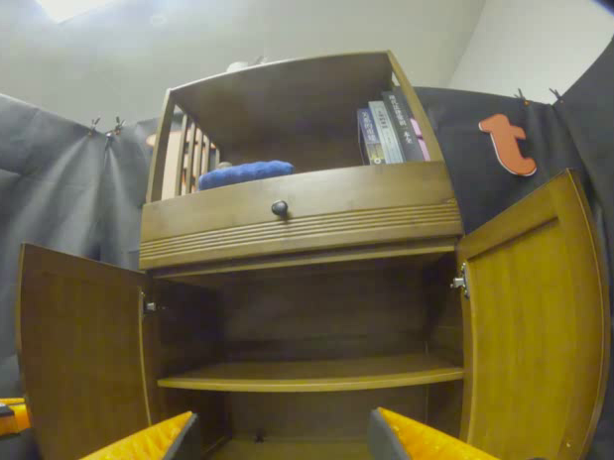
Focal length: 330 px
I'd like the distance from the camera to the blue cloth at 245,173.
=> 539mm
Tell me how far it is between the small dark knob at 281,207 and pixel 497,367.
=> 374mm
Is the small dark knob at 281,207 more than 300mm from where the picture was taken? Reply YES or NO.
=> YES
Need to know if pixel 99,235 is further from the camera than pixel 148,422. Reply YES or NO.
=> YES
Compute the depth of pixel 497,367 in camera coordinates.
=> 286mm
What's the distance from my viewpoint to pixel 103,242?
=> 809mm
